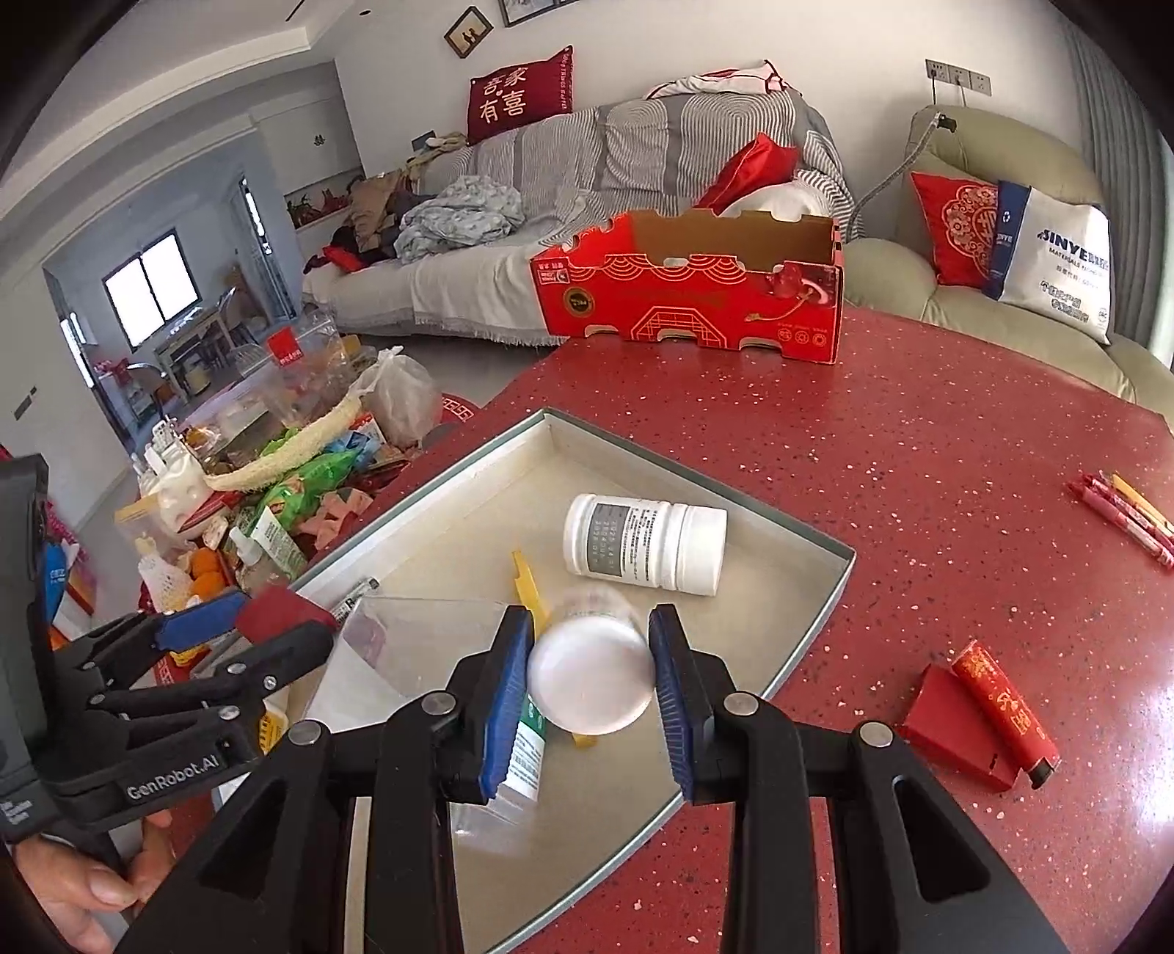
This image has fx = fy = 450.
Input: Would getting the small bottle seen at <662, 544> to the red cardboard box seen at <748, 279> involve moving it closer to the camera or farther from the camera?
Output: Farther
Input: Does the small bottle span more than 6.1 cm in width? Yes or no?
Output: No
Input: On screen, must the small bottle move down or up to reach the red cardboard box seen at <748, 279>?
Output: Up
